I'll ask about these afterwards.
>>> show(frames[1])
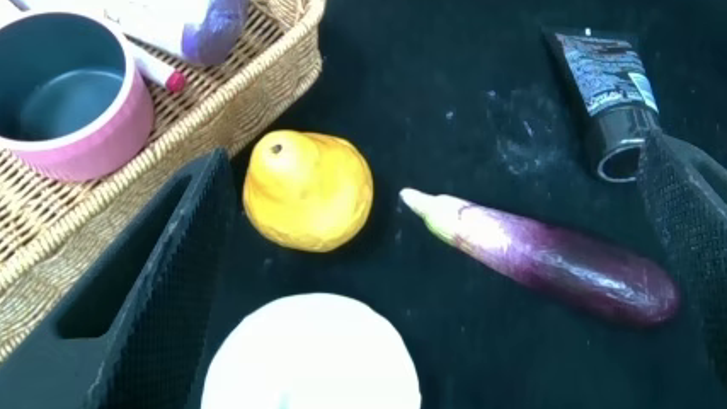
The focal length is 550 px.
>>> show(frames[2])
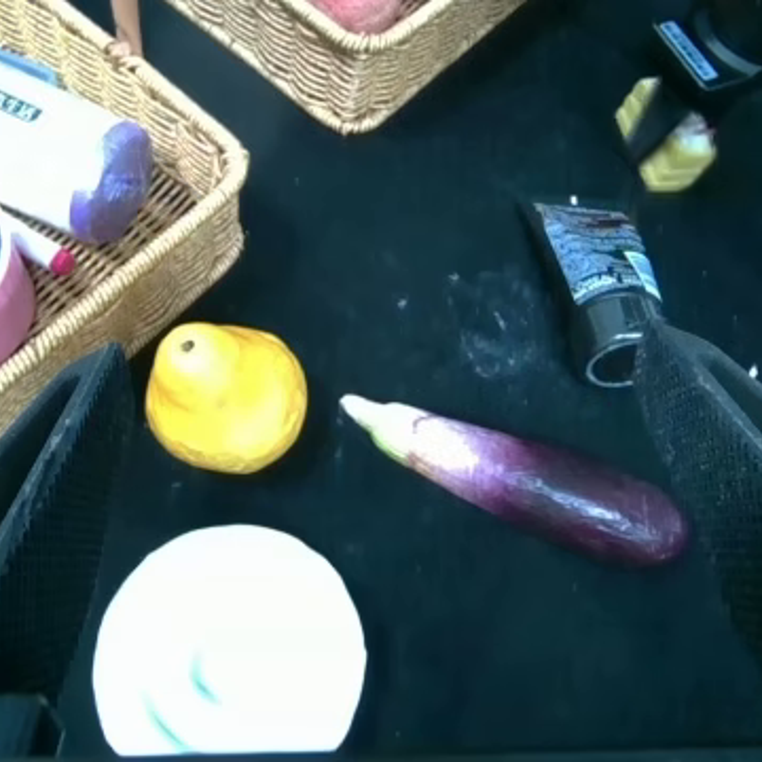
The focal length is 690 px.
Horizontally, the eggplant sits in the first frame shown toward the right.
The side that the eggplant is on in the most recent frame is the right.
